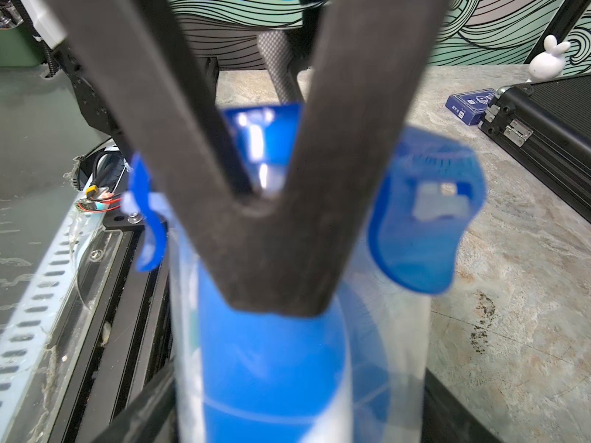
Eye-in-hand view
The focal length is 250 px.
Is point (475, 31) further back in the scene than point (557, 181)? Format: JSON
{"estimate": true}
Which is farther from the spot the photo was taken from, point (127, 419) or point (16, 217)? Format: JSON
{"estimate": "point (16, 217)"}
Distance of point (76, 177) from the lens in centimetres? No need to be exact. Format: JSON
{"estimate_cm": 31}
